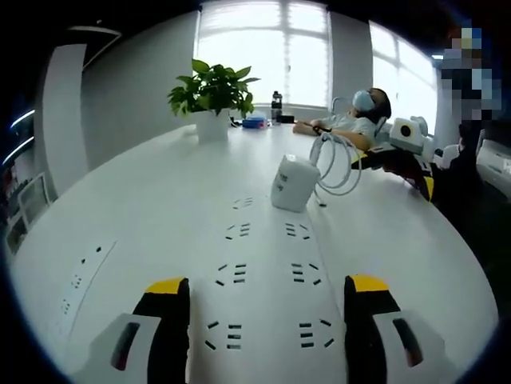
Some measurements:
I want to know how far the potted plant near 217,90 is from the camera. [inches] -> 19.5
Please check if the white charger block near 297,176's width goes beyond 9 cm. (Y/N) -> N
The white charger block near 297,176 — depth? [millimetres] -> 155
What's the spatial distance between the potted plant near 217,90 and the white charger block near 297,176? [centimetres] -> 54.2
